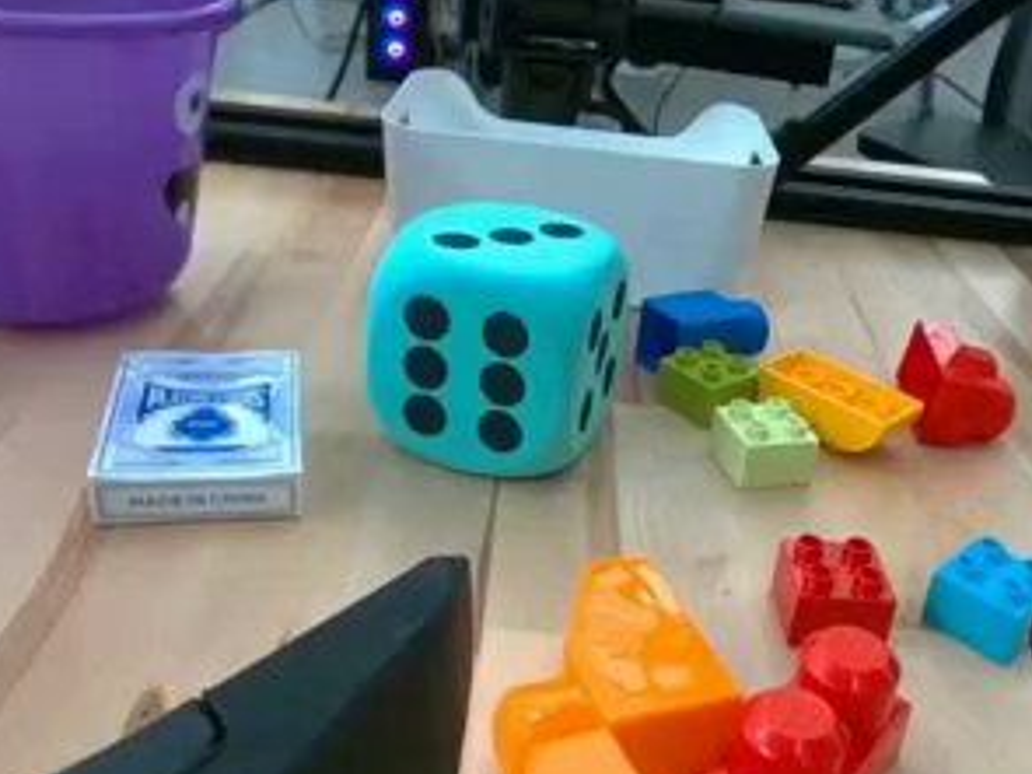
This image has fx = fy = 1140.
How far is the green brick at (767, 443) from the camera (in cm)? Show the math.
Physical span ≈ 4.1 cm
Edge pixels: (711, 448), (816, 440)
Apparent span = √((816 − 711)² + (448 − 440)²) = 105 px
Depth = focal length × physical span / apparent span = 1140 × 4.1 / 105 = 44.5 cm
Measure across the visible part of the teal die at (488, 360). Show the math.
Physical span ≈ 10.2 cm
Edge pixels: (475, 470), (508, 206)
Apparent span = √((508 − 475)² + (470 − 206)²) = 266 px
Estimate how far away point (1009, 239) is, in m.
0.79
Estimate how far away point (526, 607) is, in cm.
35.4
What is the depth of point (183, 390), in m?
0.41
